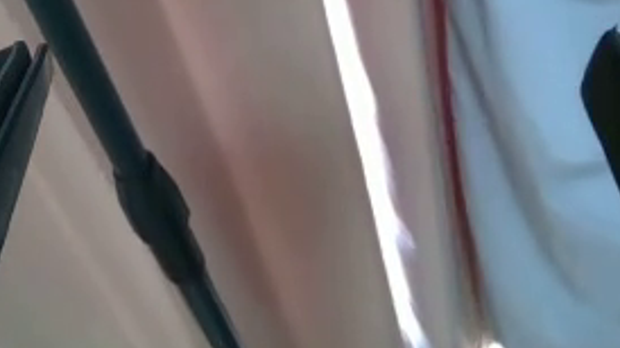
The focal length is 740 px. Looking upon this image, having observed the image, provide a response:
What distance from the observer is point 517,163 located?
2.033ft

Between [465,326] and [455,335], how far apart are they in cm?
1.5

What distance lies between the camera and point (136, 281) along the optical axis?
80.8 centimetres

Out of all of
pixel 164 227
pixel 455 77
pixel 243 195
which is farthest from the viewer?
pixel 243 195

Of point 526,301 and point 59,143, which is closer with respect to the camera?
point 59,143

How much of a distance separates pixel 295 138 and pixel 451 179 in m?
0.16

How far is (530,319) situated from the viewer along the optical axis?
804 mm

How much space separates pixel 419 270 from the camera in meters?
0.83

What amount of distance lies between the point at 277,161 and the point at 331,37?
172 mm

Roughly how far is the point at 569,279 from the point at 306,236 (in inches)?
10.16

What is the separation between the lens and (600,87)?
0.532 feet

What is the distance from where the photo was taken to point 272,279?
2.920 feet

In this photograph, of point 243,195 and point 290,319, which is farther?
point 290,319

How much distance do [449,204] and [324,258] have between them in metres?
0.16

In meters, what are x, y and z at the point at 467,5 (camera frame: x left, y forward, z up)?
(-0.113, 0.541, 0.124)

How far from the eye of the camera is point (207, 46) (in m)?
0.60

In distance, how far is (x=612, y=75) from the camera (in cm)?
15.3

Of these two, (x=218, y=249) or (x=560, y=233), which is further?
(x=218, y=249)

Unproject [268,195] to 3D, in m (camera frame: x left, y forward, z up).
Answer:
(0.044, 0.755, -0.020)

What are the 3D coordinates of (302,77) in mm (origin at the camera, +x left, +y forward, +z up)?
(8, 607, 80)

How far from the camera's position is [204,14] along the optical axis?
57.6 cm

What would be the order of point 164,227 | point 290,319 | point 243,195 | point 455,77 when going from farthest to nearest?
1. point 290,319
2. point 243,195
3. point 455,77
4. point 164,227

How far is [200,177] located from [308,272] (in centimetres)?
20.3
